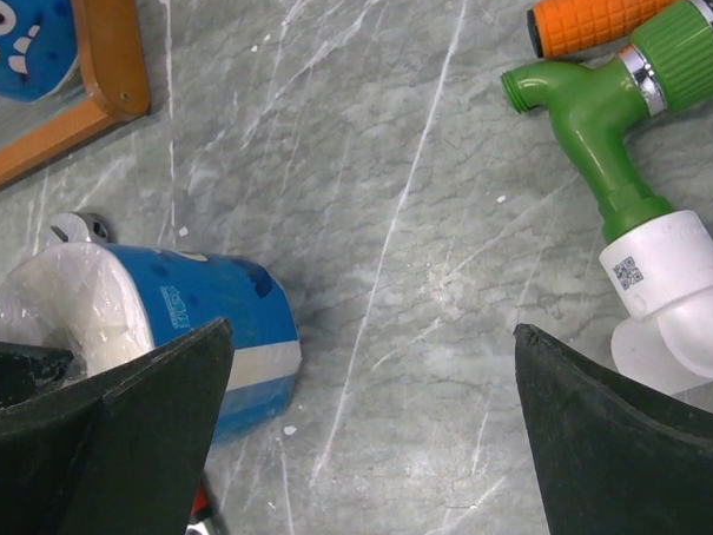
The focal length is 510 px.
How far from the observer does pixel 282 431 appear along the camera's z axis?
29.6 cm

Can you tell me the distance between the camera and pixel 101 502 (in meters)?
0.088

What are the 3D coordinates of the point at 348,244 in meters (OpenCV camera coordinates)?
(-0.004, -0.013, 0.280)

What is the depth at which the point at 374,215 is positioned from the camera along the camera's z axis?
273 mm

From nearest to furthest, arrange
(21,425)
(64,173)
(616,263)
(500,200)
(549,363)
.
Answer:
1. (21,425)
2. (549,363)
3. (616,263)
4. (500,200)
5. (64,173)

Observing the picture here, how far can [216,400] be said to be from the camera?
0.460ft

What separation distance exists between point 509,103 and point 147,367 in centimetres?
18.8

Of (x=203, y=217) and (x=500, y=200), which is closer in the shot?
(x=500, y=200)

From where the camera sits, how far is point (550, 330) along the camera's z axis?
0.230m

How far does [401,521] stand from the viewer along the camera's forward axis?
26.0 centimetres

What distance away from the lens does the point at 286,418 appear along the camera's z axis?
0.965 feet

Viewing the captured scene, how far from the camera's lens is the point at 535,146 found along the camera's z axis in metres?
0.236

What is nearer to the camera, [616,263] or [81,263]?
[616,263]

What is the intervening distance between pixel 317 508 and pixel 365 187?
178 millimetres

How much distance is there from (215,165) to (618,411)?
29.1cm

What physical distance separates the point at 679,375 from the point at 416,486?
0.139 metres

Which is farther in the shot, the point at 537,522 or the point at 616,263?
the point at 537,522

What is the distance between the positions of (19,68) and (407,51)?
0.250m

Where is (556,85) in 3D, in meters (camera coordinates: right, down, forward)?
(0.085, -0.078, 0.212)

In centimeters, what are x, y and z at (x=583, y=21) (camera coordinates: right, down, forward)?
(9.4, -10.2, 20.5)

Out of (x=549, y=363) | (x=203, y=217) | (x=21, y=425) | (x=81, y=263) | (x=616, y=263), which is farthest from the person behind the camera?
(x=203, y=217)

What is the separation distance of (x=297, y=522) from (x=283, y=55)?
26.9 cm

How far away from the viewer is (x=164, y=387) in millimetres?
110
